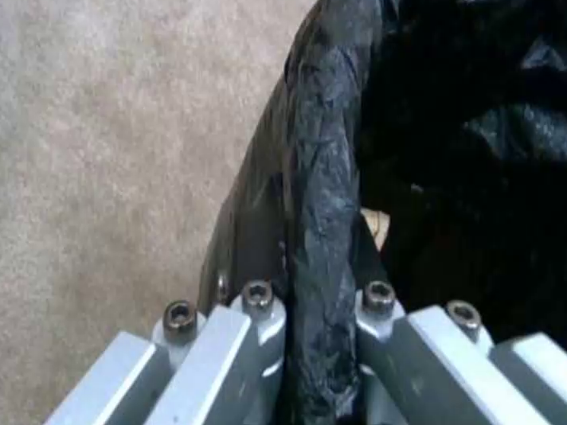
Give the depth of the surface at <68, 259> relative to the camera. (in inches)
Roughly 15.1 inches

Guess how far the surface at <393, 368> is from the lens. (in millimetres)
Roughly 82 millimetres

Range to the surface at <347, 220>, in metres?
Roughly 0.094 metres

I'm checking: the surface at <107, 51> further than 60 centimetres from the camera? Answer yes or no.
No

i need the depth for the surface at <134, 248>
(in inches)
Roughly 16.8 inches

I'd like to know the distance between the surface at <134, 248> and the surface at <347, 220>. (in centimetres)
Roughly 38.0 centimetres

